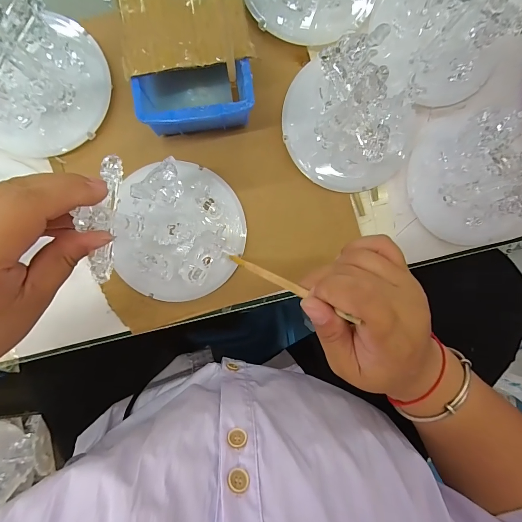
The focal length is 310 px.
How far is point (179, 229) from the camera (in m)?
0.264
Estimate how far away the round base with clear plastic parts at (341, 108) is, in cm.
29.1
